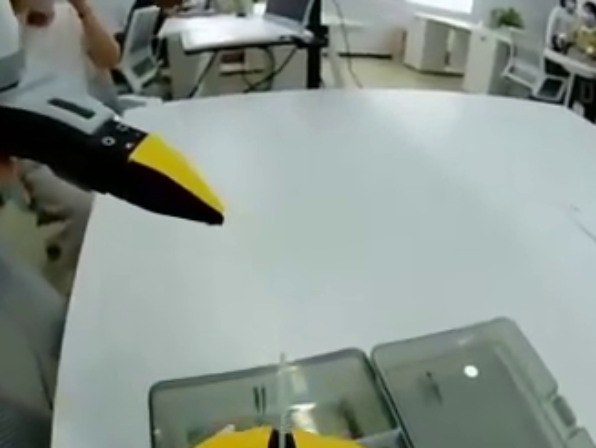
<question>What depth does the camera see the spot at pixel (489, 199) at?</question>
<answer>42.2 centimetres</answer>
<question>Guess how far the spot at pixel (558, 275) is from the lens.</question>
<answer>31.4 centimetres</answer>
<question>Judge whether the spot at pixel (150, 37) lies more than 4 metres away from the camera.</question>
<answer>No</answer>
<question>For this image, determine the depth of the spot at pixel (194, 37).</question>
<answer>77.0 centimetres</answer>
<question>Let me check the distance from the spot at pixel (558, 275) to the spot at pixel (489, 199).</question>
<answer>13.7 centimetres</answer>
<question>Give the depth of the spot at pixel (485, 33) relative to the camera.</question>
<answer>300.8 centimetres</answer>
